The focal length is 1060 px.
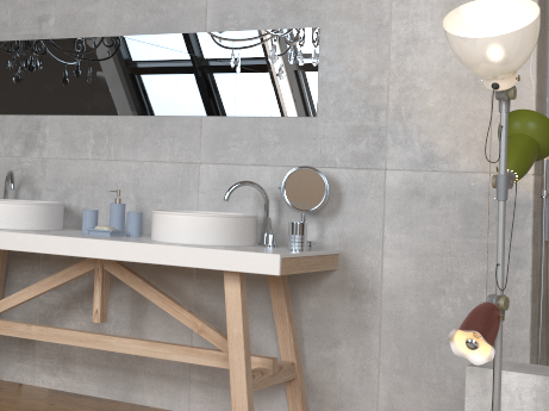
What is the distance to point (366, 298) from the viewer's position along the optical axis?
438 centimetres

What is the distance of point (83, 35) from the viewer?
5.00 metres

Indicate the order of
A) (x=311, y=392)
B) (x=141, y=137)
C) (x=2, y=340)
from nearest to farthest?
(x=311, y=392), (x=141, y=137), (x=2, y=340)

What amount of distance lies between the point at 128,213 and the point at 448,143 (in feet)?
4.63

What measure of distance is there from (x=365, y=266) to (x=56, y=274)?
139 cm

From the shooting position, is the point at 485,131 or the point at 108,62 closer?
the point at 485,131

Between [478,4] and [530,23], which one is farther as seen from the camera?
[478,4]

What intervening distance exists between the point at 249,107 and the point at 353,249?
763 millimetres

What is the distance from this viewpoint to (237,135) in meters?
4.63

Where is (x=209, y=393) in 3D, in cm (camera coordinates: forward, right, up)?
(469, -29, -82)

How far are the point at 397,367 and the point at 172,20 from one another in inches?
71.5

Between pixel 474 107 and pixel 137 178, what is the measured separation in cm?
158

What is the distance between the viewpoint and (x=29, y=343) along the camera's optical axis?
16.8 ft

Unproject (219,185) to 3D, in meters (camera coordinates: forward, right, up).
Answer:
(4.67, -0.24, 0.09)

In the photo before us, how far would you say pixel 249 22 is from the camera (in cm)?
461

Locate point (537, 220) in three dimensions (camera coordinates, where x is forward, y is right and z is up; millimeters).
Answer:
(3452, 822, -44)

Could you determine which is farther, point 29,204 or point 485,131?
point 29,204

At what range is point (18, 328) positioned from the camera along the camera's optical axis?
15.8 feet

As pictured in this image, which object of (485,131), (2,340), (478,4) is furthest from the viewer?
(2,340)

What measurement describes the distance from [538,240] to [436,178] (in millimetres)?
847

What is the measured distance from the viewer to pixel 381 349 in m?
4.34

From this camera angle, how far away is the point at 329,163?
4444 millimetres

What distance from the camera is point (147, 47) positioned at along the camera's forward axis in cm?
484
